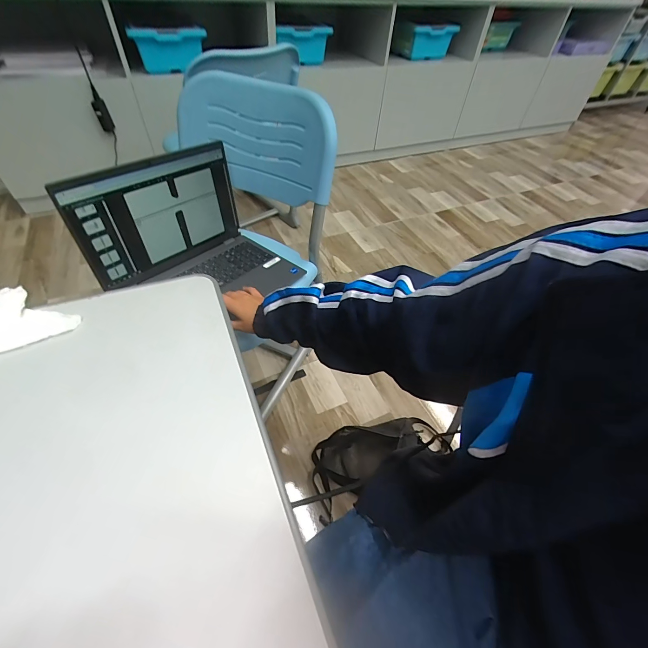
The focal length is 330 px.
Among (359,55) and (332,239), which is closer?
(332,239)

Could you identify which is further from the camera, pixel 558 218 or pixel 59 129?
pixel 558 218

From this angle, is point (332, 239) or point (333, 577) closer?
point (333, 577)

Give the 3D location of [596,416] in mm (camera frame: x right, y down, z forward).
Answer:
(133, 45, 160)

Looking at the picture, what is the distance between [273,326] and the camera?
54.4cm

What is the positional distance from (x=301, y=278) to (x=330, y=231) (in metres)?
0.777

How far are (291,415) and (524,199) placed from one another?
1.806 m

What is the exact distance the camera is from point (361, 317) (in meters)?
0.423

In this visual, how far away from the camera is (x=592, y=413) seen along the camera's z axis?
161mm

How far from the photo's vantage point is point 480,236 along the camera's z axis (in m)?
1.590

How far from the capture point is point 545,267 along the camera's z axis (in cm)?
20.1

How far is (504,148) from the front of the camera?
2.381 m

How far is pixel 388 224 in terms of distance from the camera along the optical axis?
155.4cm

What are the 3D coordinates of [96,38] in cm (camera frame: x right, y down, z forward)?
(-87.1, -109.6, 125.9)

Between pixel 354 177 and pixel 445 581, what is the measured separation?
6.216ft

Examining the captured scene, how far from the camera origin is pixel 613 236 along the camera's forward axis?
7.29 inches

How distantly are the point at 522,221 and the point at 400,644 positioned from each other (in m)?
1.834

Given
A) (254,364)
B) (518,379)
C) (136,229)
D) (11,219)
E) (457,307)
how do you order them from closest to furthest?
(518,379) → (457,307) → (136,229) → (254,364) → (11,219)

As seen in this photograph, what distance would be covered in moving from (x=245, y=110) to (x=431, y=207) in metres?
1.235

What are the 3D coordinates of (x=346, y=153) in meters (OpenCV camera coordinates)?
(0.127, -0.964, 1.852)

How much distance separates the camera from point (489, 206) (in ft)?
5.653

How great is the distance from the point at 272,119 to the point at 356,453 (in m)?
0.813

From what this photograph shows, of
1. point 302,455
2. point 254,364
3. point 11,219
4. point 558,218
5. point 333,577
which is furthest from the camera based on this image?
point 558,218
